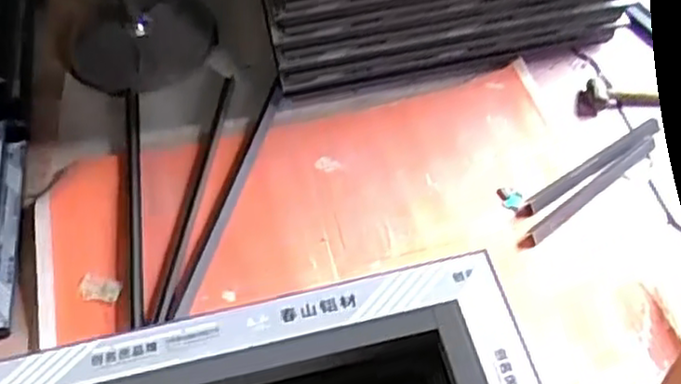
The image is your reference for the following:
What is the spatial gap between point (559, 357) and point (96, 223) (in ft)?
3.737

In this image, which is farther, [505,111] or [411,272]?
[505,111]

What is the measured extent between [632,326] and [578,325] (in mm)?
113

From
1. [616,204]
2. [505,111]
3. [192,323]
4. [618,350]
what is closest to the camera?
[192,323]

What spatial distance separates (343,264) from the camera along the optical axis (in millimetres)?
1703

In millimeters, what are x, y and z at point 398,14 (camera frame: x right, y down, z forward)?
(145, -441, 1808)

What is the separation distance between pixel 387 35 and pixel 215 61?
0.574 metres

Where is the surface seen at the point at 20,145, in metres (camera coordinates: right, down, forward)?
(-0.823, -0.119, 1.869)

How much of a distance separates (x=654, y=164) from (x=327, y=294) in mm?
1315

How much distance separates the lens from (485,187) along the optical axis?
5.838 feet

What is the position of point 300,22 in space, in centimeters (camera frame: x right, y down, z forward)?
(-9.6, -41.1, 176.5)

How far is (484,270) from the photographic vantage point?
689 mm

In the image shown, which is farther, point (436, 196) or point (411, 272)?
point (436, 196)

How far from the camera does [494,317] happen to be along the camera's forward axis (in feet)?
2.179

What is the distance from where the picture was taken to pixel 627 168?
68.99 inches

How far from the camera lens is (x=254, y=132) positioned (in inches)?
75.37

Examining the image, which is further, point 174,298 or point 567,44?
point 567,44

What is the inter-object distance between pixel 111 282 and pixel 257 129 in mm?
527

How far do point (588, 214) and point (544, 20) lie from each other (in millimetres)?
548

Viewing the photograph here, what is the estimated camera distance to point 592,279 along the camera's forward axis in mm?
1604

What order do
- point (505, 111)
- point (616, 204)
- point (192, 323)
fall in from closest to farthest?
point (192, 323) → point (616, 204) → point (505, 111)

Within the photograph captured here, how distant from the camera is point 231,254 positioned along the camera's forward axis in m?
1.650

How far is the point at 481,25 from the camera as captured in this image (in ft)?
6.088
